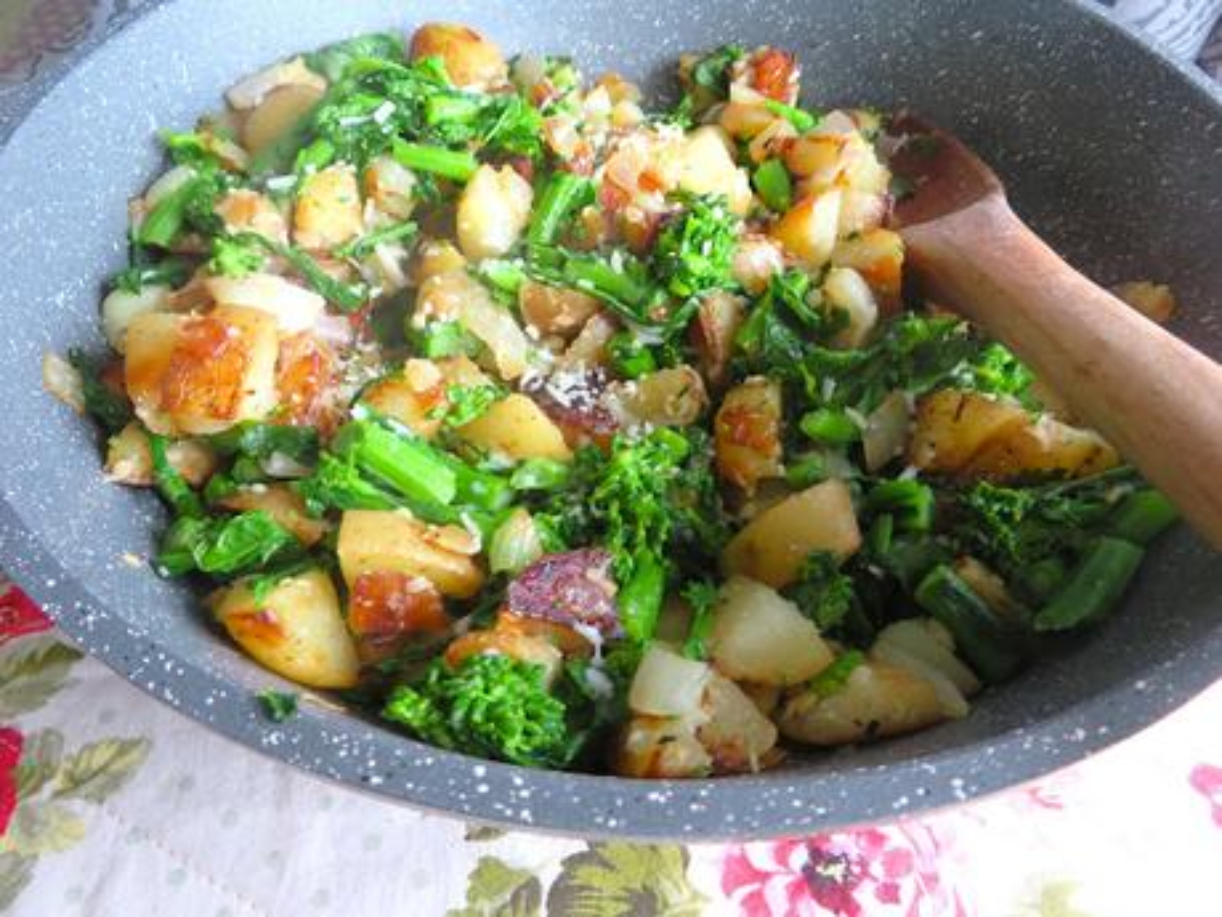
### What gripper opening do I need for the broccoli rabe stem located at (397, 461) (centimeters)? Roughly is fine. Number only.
1

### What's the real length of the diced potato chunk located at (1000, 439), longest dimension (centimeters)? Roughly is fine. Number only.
4

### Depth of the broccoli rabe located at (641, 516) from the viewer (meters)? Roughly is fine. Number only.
0.39

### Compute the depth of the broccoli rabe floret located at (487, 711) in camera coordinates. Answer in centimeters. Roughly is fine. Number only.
35

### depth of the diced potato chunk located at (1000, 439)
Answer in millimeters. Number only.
411

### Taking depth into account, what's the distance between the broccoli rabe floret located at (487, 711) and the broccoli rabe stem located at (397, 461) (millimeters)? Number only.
66

